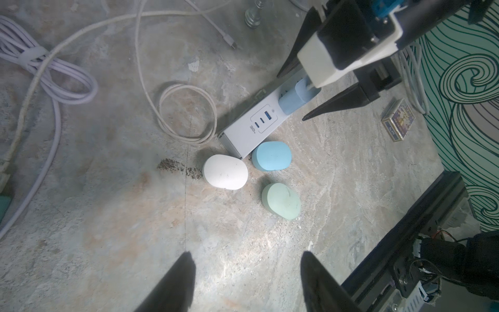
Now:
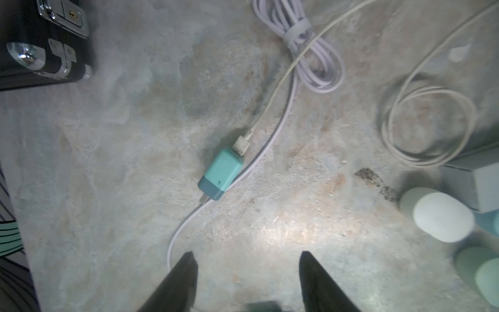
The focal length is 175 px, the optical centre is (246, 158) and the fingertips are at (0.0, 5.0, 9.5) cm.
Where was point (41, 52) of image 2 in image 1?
out of view
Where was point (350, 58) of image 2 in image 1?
[112, 77]
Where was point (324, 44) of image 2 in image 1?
[71, 66]
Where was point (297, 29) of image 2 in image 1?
[29, 54]
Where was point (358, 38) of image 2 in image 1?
[113, 62]
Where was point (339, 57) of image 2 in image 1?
[88, 74]
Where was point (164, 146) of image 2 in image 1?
out of view
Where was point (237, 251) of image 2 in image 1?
out of view
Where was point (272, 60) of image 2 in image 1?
[22, 88]
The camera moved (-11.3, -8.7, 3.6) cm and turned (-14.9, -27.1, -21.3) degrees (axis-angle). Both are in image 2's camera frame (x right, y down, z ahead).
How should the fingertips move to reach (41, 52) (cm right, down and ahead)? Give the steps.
Match in image 1: out of view, so can't triangulate
Depth by eye ≈ 15.0 cm
Right of the camera ≈ -17.5 cm
Down from the camera ≈ -8.6 cm
From the fingertips = (right, down, depth) − fingertips = (-17.5, -8.6, 15.0) − (0.0, 5.0, 9.5) = (-17.5, -13.6, 5.5) cm
Between the fingers? no
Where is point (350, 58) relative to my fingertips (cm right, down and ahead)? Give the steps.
Match in image 1: (112, 77)
Lens distortion: small
With the camera's turn undone = (112, 77) rotated by (14.9, 27.1, 21.3) degrees = (244, 5)
Disparity in x = 244 − 350 = -106 px
Pixels from centre = 244 − 246 = -2 px
Depth = (focal length × move right − pixels from centre × move ahead) ÷ disparity = (175 × (-11.3) − (-2) × 3.6) ÷ (-106) = (-1977.5 − (-7.2)) ÷ (-106) = -1970.3 ÷ (-106) = 18.6 cm
Right of the camera ≈ 11.1 cm
Down from the camera ≈ -10.0 cm
From the fingertips = (right, down, depth) − fingertips = (11.1, -10.0, 18.6) − (0.0, 5.0, 9.5) = (11.1, -15.0, 9.1) cm
Between the fingers? no
